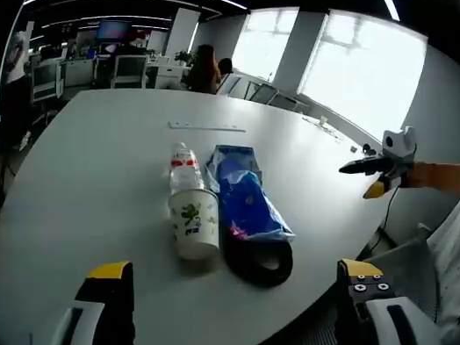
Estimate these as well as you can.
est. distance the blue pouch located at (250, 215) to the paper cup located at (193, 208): 4 inches
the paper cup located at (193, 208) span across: 2 inches
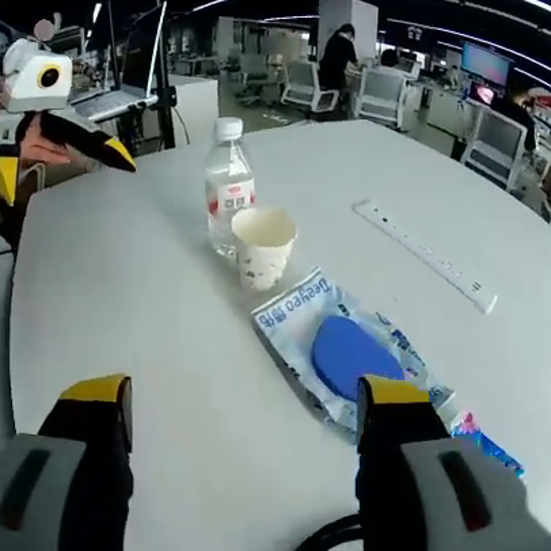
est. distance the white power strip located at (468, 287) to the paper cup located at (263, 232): 13 inches
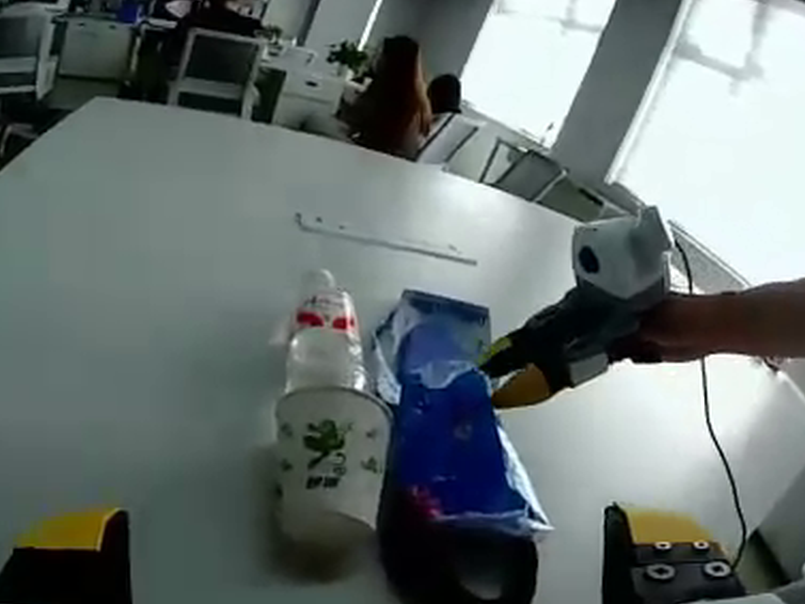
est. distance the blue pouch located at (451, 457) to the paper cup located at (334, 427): 3 inches
